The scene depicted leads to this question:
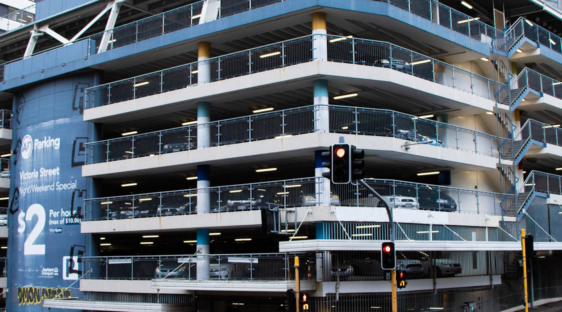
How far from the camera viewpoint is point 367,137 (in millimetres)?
27828

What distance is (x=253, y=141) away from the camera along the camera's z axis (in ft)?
95.2

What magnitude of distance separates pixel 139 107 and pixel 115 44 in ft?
14.6

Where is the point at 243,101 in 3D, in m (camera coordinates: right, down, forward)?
(-1.93, -2.78, 33.19)

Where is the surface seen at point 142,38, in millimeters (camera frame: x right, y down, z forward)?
(-7270, -6185, 33969)

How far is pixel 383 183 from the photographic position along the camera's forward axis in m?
27.8

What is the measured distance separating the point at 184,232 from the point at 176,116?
6.52 meters

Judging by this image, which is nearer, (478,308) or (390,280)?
(390,280)

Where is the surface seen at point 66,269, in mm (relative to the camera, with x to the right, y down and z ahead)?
(-11424, 6049, 34406)

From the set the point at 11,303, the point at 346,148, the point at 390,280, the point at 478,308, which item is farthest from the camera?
the point at 11,303

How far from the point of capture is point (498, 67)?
36.0 metres

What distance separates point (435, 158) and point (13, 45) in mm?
32753

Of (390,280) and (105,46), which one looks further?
(105,46)

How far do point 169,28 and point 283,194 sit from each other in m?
11.5

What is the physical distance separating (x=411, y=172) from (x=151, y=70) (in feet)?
51.3

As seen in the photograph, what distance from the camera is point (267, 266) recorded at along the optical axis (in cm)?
2578

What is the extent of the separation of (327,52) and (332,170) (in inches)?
530

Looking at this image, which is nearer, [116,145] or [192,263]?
[192,263]

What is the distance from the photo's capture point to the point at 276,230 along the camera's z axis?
25.0 m

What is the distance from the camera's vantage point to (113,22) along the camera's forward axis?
36.4m

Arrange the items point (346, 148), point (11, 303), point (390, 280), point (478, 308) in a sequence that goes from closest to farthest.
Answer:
point (346, 148) → point (390, 280) → point (478, 308) → point (11, 303)

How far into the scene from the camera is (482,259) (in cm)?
3184

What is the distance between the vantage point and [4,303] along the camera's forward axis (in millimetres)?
39938
